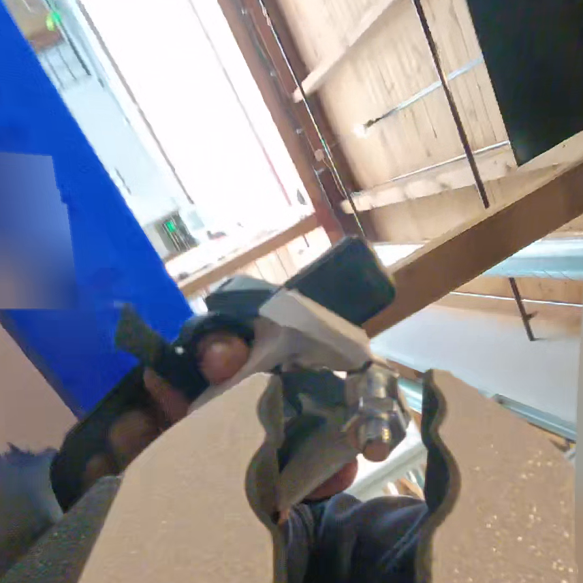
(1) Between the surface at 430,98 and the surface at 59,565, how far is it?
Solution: The surface at 59,565 and the surface at 430,98 sit about 5.08 m from each other.
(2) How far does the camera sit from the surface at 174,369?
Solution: The range from the camera to the surface at 174,369 is 0.23 m.
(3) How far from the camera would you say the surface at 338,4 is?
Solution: Measured from the camera, the surface at 338,4 is 5.49 m away.
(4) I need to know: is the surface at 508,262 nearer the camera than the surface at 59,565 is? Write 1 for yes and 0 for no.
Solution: 0
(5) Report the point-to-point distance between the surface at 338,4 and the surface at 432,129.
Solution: The real-world distance between the surface at 338,4 and the surface at 432,129 is approximately 1.43 m.
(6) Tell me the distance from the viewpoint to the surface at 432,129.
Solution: The photo places the surface at 432,129 at a depth of 4.92 m.
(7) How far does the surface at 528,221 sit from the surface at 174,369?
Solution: The 3D distance between the surface at 174,369 and the surface at 528,221 comes to 2.22 m.
